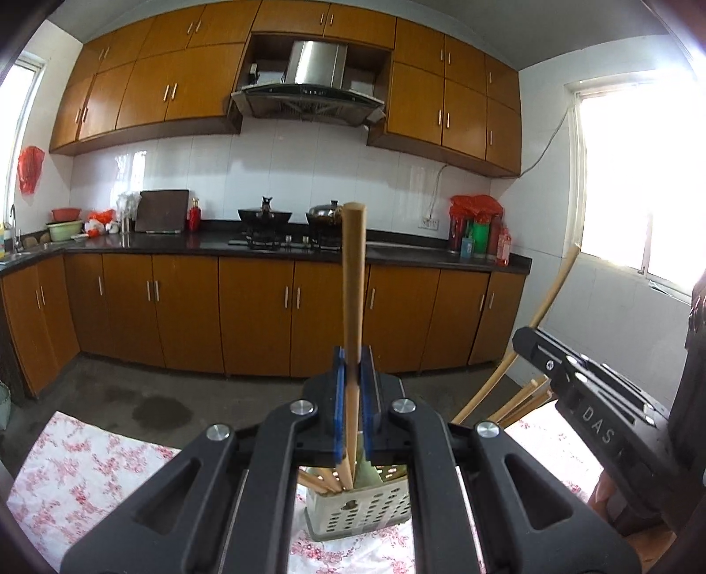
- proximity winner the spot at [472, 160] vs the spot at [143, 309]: The spot at [143, 309].
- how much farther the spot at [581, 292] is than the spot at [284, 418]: 1.085 m.
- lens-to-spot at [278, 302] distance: 1.286 m.
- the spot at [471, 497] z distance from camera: 0.055 m.
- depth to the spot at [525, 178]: 1.564 m.
